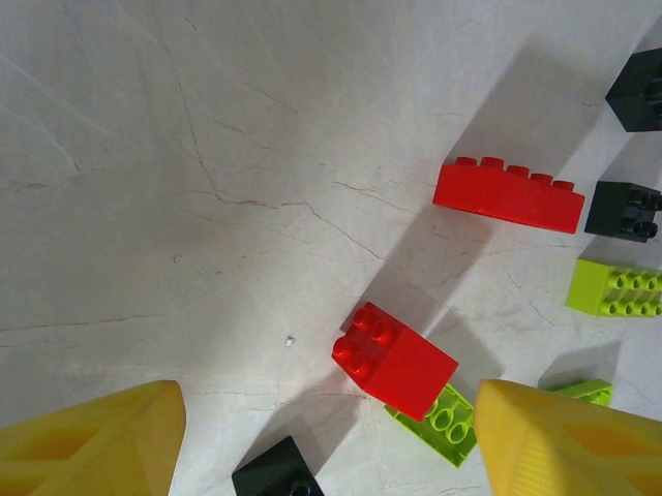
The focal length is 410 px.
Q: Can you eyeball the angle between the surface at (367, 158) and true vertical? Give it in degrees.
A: 90°
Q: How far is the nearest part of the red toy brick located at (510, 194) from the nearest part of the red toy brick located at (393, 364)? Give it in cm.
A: 5.5 centimeters
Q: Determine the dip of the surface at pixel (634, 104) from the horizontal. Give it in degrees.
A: 89°
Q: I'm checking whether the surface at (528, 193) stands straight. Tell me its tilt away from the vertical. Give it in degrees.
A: 88°
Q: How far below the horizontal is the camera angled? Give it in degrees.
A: 63°
